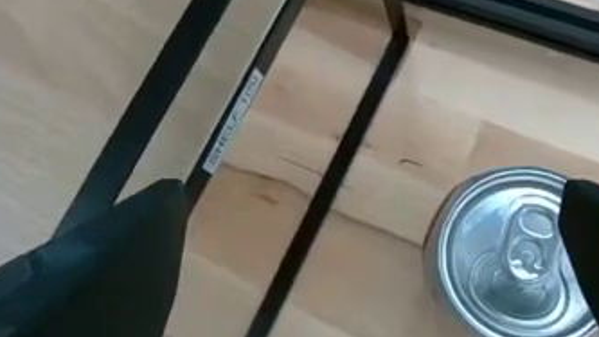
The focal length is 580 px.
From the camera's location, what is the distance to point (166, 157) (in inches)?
7.36

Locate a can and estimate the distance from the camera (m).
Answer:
(515,258), 0.177 m

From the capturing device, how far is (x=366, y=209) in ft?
1.035

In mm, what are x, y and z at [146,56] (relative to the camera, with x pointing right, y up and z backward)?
(-51, 38, -198)

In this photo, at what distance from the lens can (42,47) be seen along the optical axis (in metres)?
0.211

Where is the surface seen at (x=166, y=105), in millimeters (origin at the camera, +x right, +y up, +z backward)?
(-35, 17, -156)

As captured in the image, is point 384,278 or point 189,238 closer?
point 384,278

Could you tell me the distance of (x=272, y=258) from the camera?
1.057 feet

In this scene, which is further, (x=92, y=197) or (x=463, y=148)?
(x=463, y=148)

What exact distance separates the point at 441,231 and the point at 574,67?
0.574ft

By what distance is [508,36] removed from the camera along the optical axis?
318 mm

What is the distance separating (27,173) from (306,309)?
16.3 centimetres

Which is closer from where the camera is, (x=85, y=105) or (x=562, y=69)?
(x=85, y=105)

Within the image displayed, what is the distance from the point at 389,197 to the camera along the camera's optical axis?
0.314 metres

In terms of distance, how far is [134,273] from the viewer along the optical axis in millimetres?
86

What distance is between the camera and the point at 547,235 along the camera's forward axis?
176mm

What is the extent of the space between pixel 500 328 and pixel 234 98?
4.22 inches

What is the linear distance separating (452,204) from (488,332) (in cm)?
4.0
